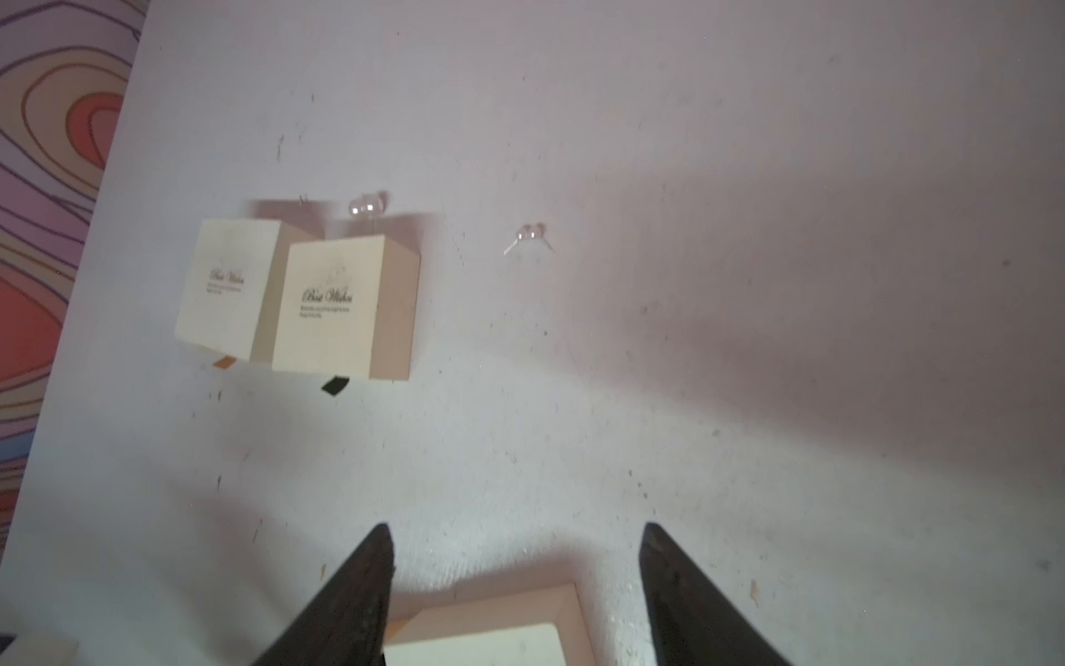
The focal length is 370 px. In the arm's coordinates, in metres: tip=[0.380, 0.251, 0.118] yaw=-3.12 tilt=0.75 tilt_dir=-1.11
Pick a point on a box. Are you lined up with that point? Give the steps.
Box: at (345, 324)
Where the gripper would land, going straight down: (592, 480)
Error right in the picture: about -0.135 m
Error up in the picture: about 0.078 m
Picture right, in the arm's axes = (cos(yaw), sin(yaw)) = (cos(-3.12), sin(-3.12)) = (-1.000, -0.022)
Picture up, in the arm's axes = (-sin(yaw), cos(yaw)) = (0.022, -1.000)
Move = error right * picture right + error up * picture up = -0.135 * (-1.000, -0.022) + 0.078 * (0.022, -1.000) = (0.137, -0.075) m
New position = tip + move = (0.380, 0.251) + (0.137, -0.075) = (0.517, 0.176) m
Distance to move = sqrt(0.137^2 + (-0.075)^2) = 0.156 m
Lined up (within 0.02 m)? 0.156 >= 0.02, so no
